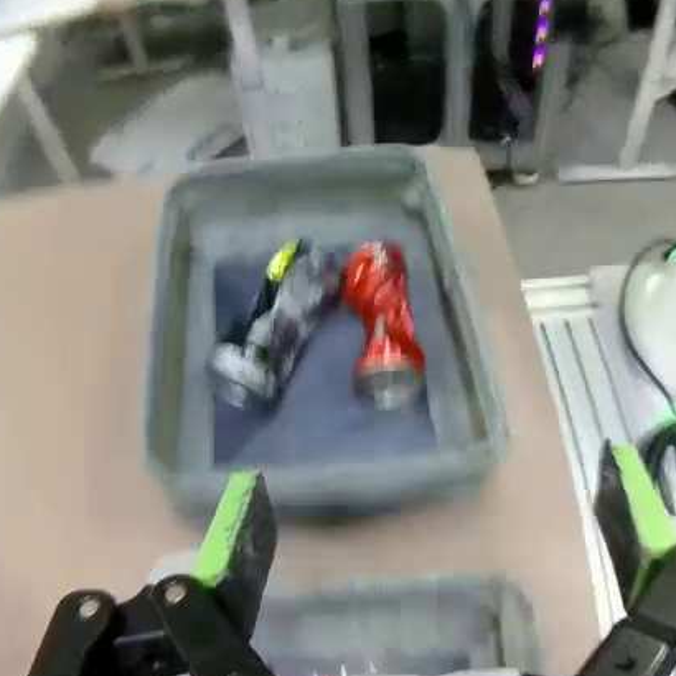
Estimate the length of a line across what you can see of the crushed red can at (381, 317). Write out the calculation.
True size ≈ 12.8 cm
Endpoints: (371, 243), (394, 406)
Apparent size = √((394 − 371)² + (406 − 243)²) = 165 px
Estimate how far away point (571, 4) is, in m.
1.325
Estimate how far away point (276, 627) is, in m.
0.330
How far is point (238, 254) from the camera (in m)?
0.526
